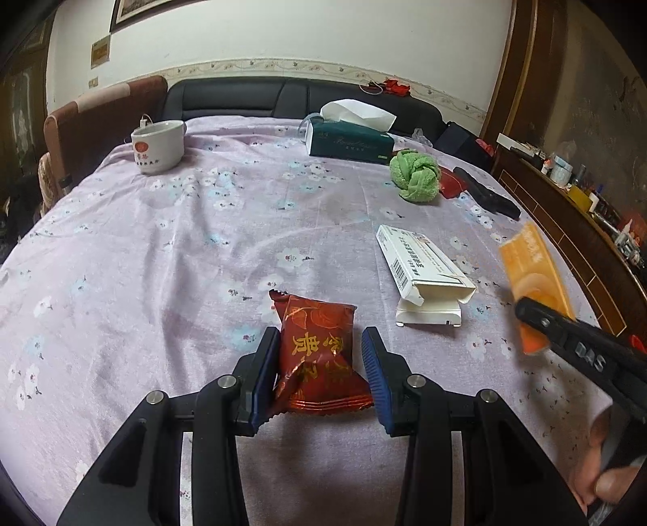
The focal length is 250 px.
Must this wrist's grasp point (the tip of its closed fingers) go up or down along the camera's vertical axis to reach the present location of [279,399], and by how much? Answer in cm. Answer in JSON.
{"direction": "down", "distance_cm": 1.8}

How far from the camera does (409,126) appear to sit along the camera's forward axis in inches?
47.04

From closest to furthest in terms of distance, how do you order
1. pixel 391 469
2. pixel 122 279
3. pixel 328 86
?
pixel 391 469
pixel 122 279
pixel 328 86

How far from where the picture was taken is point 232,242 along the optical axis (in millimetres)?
205

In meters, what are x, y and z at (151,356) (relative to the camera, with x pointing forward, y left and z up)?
(0.119, 0.105, -0.053)

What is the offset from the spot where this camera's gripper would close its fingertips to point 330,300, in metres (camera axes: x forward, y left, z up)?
(0.048, -0.007, 0.012)

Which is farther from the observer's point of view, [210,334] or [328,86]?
[328,86]

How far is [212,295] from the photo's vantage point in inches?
6.39

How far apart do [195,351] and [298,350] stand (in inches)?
2.91

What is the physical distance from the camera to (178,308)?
0.145 metres

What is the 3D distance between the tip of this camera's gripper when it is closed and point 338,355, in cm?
3.4

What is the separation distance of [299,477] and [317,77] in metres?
1.750

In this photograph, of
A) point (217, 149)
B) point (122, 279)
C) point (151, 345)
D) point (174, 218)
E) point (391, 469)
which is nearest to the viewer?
point (391, 469)

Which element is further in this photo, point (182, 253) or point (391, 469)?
point (182, 253)

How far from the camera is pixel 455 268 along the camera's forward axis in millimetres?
172

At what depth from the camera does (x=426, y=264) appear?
6.74 inches

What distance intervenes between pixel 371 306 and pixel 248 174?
235 millimetres

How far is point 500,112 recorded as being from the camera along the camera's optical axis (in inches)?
37.21

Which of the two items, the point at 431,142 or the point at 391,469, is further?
the point at 431,142

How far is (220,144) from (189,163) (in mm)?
74

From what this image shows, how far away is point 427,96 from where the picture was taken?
4.046ft

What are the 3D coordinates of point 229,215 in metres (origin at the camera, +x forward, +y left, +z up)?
(0.232, 0.092, 0.053)

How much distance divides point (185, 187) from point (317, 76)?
4.897ft

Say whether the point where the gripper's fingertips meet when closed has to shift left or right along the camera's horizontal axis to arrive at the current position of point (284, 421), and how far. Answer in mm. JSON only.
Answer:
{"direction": "left", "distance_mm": 20}

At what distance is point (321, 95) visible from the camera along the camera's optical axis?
1.147m

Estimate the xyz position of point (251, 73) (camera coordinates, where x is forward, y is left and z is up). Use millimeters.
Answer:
(1215, 463, 1291)

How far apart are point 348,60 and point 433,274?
1.650m
